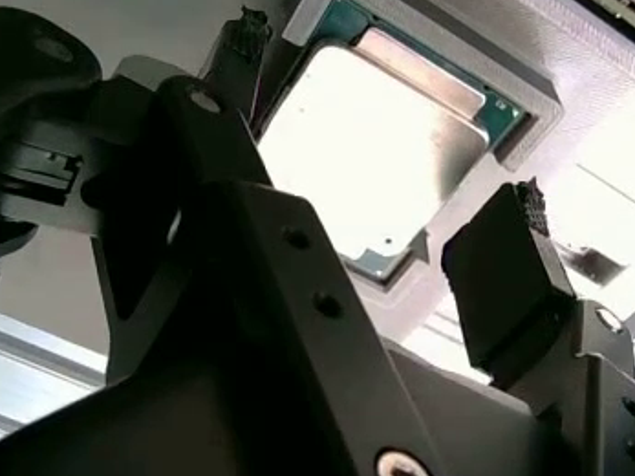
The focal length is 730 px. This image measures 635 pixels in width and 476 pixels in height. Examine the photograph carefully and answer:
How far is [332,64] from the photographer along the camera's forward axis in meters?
0.15

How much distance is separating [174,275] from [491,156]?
0.09 metres

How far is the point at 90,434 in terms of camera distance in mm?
66

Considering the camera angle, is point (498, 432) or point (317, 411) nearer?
point (317, 411)

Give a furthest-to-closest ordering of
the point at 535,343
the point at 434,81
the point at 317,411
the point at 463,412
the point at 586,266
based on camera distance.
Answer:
the point at 586,266
the point at 434,81
the point at 535,343
the point at 463,412
the point at 317,411

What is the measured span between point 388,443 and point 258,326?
0.067ft

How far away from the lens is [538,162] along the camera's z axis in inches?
6.77

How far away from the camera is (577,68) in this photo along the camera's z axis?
0.16m

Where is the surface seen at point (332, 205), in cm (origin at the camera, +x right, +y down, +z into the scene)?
(0.3, -0.7, 16.7)

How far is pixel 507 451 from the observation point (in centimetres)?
9.1

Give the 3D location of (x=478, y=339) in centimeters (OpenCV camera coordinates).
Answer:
(3.2, 2.0, 14.4)

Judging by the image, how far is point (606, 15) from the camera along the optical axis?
0.12 m

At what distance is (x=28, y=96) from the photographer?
0.323ft

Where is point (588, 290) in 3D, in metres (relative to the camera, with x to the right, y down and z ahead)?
(0.074, 0.014, 0.198)

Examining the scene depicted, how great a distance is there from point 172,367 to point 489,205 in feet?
0.32

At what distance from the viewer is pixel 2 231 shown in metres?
0.12

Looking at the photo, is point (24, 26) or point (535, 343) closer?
point (24, 26)

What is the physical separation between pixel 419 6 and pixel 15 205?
8.4 cm

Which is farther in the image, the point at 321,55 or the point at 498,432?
the point at 321,55

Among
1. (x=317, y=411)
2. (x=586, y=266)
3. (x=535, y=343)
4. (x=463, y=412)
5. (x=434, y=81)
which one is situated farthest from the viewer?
(x=586, y=266)

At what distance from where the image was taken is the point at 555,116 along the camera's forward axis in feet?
0.51

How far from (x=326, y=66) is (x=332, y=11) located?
0.034ft

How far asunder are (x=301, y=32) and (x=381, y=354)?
0.08 metres
